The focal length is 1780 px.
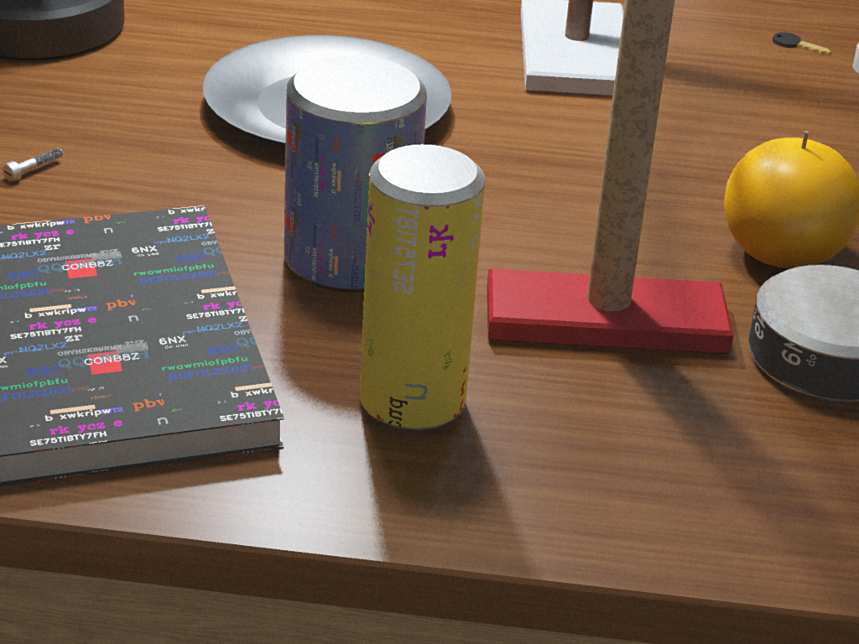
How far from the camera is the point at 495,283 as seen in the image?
3.136ft

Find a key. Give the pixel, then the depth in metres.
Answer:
(796, 42), 1.268 metres

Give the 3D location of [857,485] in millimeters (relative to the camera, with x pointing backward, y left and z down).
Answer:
(-853, -206, 78)

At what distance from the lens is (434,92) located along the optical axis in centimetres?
114.5

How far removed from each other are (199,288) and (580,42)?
0.405m

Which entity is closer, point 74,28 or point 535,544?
point 535,544

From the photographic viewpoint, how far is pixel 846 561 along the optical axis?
806mm

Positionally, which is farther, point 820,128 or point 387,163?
point 820,128

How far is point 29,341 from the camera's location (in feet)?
2.888

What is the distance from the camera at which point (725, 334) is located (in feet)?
3.053

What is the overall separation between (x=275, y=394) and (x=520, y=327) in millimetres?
136

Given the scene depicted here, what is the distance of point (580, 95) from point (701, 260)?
0.211m

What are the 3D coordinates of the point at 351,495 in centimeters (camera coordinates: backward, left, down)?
(-82.4, 3.6, 8.1)

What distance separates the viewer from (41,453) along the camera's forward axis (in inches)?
32.03

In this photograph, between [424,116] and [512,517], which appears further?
[424,116]

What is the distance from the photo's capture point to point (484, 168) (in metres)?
1.092

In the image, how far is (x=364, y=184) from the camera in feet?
3.038

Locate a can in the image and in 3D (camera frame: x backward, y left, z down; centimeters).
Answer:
[420,285], at (-81.6, 0.4, -1.7)

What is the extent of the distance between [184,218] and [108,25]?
0.265 m
